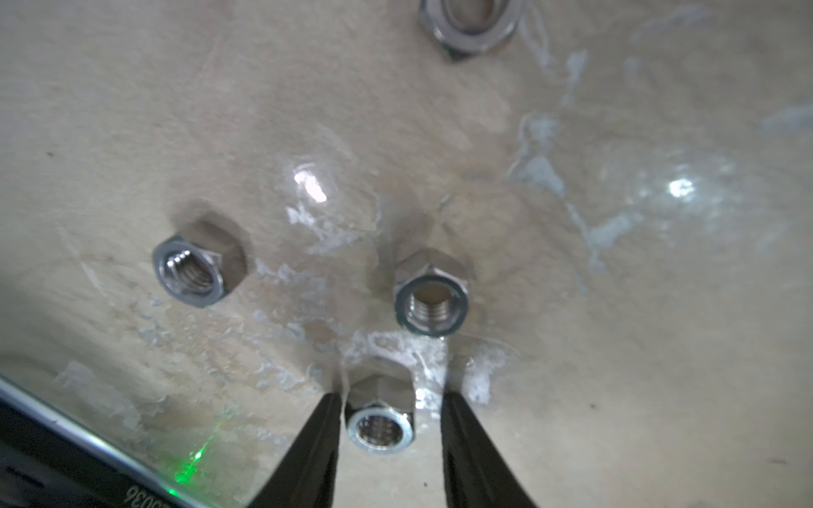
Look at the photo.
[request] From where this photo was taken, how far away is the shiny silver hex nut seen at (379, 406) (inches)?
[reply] 3.1 in
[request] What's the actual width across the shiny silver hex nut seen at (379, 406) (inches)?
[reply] 0.8 in
